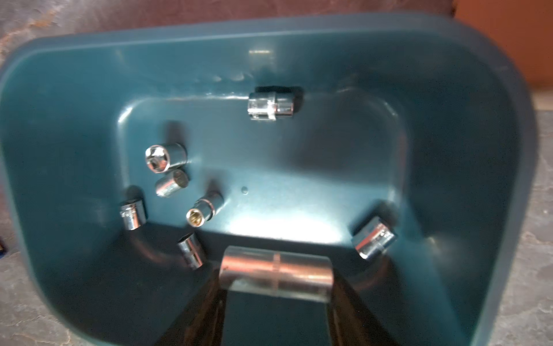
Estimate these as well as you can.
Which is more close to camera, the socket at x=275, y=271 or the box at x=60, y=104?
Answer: socket
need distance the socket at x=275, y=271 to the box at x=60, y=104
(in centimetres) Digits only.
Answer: 15.8
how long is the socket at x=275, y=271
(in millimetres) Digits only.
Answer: 48
